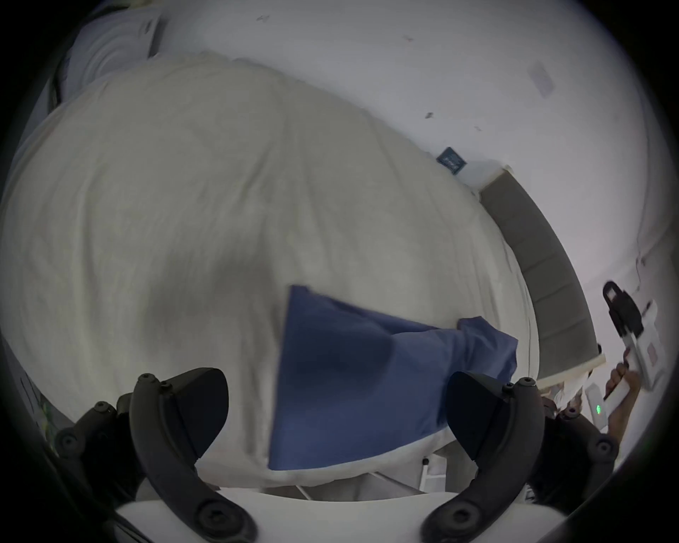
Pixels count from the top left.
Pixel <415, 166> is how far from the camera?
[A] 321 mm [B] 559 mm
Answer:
B
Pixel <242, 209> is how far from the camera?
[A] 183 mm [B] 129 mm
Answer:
A
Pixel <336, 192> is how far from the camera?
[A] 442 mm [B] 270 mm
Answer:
B
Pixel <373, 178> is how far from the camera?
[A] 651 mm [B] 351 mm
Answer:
B
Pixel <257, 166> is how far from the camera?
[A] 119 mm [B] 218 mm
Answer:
B
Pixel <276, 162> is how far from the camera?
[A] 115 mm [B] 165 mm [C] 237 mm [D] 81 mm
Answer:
C
